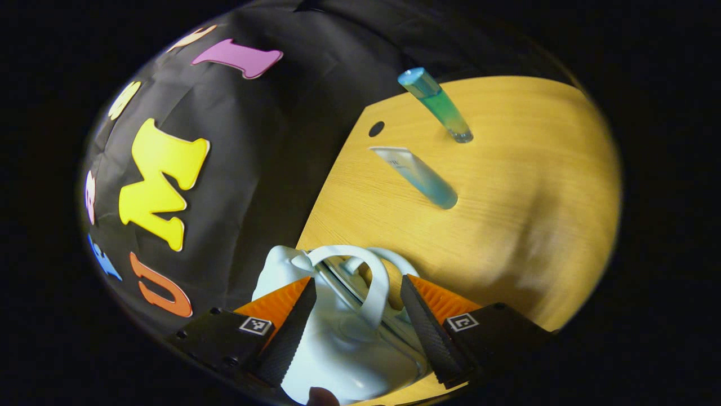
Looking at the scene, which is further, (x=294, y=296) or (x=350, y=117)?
(x=350, y=117)

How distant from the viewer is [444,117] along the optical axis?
17.6 cm

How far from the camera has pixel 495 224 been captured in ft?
0.478

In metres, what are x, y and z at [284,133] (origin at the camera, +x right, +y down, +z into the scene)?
(-0.170, -0.183, 0.351)

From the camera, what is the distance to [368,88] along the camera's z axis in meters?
0.423

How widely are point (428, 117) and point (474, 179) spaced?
0.171 m

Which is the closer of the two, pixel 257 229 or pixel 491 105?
pixel 491 105

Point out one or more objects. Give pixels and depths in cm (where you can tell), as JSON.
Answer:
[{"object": "small pale blue suitcase", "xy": [338, 355]}, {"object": "blue-green bottle", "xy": [439, 107], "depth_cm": 16.3}, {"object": "pale blue tube", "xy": [417, 176]}, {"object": "wooden table", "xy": [507, 197], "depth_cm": 14.4}]

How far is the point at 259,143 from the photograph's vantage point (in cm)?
32.5

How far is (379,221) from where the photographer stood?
0.268m

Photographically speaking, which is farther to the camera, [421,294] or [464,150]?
[464,150]

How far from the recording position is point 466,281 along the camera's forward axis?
14.5cm

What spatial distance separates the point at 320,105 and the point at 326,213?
30.6 centimetres

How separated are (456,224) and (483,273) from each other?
71 millimetres

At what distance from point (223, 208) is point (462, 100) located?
53.9 cm

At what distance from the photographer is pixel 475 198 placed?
0.568ft

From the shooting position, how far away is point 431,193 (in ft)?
0.548

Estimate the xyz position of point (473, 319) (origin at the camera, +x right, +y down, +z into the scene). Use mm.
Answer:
(58, 66, 58)
